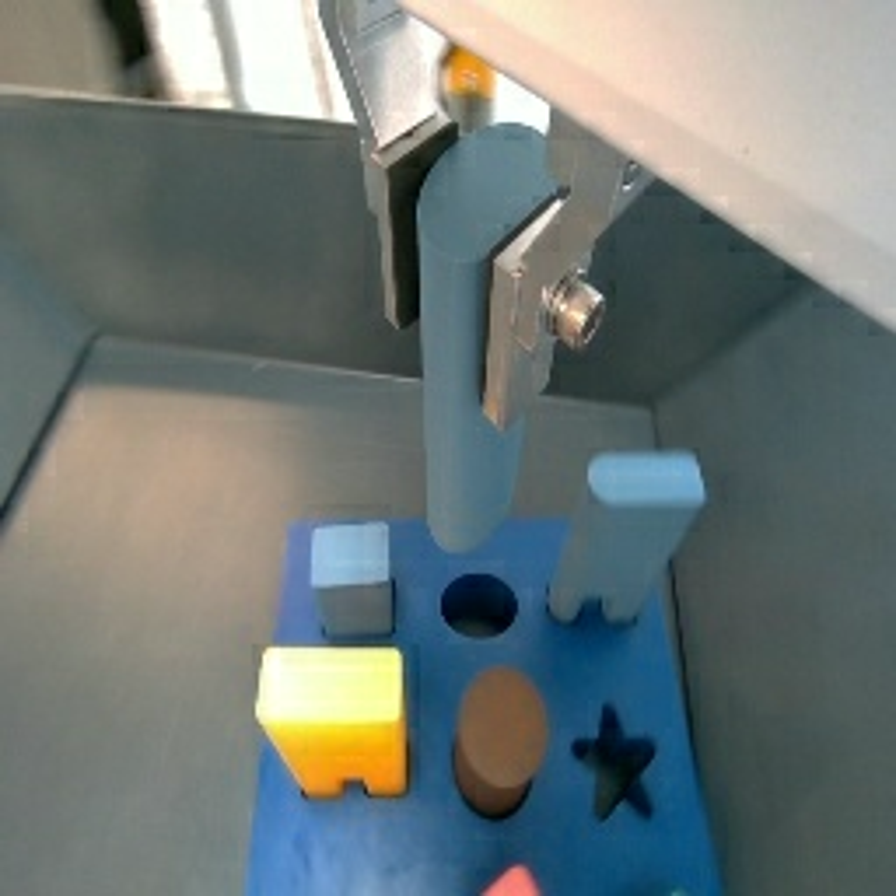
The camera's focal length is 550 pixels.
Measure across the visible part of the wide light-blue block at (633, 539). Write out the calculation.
Actual span ≈ 5.2 cm
Edges: (572, 520), (672, 551)
Apparent span = sqrt((672 - 572)^2 + (551 - 520)^2) = 105 px
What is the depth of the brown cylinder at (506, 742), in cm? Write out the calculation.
Actual span ≈ 3.9 cm
Edges: (456, 736), (543, 748)
Apparent span = sqrt((543 - 456)^2 + (748 - 736)^2) = 88 px
Distance = focal length * actual span / apparent span = 550 * 3.9 / 88 = 24.4 cm
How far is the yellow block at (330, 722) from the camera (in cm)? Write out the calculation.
Actual span ≈ 5.2 cm
Edges: (260, 722), (404, 722)
Apparent span = 404 - 260 = 144 px
Distance = focal length * actual span / apparent span = 550 * 5.2 / 144 = 19.9 cm
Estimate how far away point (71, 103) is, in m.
0.364
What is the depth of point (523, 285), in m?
0.115
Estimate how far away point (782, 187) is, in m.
0.062
